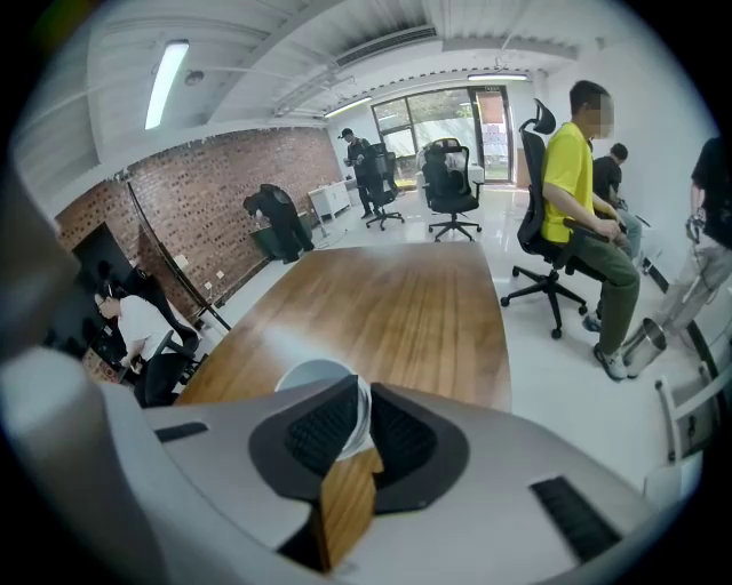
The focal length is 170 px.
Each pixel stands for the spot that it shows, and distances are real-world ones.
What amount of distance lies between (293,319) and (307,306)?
0.145 feet

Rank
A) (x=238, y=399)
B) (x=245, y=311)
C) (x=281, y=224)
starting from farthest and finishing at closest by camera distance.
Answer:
(x=281, y=224) → (x=245, y=311) → (x=238, y=399)

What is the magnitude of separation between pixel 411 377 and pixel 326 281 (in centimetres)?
33.0

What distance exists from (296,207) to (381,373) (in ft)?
13.36

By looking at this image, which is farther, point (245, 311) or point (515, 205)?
point (515, 205)

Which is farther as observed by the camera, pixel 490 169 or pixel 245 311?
pixel 490 169

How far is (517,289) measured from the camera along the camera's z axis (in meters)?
1.10

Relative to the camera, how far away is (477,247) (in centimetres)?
40.1

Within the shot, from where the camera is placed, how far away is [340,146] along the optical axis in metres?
4.17

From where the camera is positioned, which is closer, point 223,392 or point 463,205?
point 223,392

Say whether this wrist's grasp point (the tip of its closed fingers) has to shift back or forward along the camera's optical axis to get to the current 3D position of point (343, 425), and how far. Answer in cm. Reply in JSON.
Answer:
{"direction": "back", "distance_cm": 2.9}

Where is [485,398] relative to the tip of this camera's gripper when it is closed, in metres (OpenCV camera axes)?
(0.155, 0.077, 0.057)

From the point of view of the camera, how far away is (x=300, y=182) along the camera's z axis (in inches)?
135.75

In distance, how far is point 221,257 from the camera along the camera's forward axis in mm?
2270

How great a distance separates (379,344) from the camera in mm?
270

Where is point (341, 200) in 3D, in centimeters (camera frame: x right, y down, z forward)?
(-57.1, -230.3, 404.9)

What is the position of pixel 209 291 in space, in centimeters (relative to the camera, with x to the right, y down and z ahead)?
(-239.5, 1.0, 215.5)

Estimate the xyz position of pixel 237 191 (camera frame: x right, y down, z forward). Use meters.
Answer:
(-2.171, -1.717, 2.316)

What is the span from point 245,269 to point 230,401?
3081 millimetres

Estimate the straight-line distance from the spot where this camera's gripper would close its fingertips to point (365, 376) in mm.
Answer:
146

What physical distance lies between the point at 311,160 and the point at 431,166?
337.2 cm

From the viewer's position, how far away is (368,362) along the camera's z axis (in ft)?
0.82

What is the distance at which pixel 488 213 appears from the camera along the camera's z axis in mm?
2271

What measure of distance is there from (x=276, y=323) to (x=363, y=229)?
275.4 cm

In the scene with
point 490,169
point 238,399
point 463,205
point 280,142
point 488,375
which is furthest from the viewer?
point 490,169

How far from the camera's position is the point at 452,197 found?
1.78 m

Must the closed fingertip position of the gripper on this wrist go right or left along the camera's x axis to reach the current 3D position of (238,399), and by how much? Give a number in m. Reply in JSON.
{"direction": "left", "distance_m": 0.220}
